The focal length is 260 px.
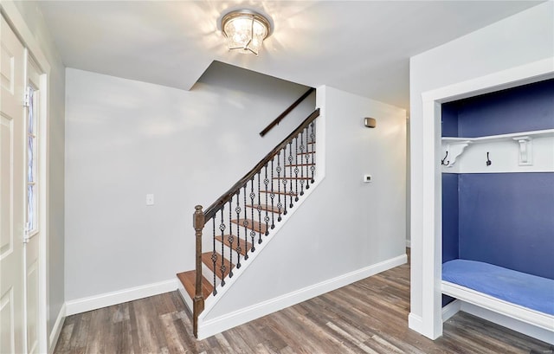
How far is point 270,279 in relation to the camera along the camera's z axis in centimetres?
256

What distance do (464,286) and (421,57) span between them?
195 centimetres

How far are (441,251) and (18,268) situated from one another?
3.01 m

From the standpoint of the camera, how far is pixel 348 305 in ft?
8.86

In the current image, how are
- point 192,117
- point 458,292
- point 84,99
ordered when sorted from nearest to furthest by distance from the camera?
point 458,292
point 84,99
point 192,117

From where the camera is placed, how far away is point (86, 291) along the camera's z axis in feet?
8.39

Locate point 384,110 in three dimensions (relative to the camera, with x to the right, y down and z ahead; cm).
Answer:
(151, -93, 363)

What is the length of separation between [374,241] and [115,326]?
3046 mm

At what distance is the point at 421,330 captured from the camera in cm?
221

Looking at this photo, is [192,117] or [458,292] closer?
[458,292]

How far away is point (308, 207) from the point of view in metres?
2.84

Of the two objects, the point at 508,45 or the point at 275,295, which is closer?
the point at 508,45

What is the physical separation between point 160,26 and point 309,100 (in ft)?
8.79

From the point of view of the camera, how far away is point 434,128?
6.99 ft

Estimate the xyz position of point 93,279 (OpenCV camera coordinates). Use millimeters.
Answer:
(-1826, 1014, 2578)

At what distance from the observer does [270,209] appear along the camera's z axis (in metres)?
2.96

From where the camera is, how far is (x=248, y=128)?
3504mm

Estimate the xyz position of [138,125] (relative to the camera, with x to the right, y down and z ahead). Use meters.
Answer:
(-1.49, -0.56, 2.80)

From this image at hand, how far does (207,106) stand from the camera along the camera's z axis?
319 cm

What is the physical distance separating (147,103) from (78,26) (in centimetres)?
107

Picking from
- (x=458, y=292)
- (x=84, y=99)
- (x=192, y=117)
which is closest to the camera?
(x=458, y=292)

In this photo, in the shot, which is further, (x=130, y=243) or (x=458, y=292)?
(x=130, y=243)

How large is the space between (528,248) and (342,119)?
2.14 metres
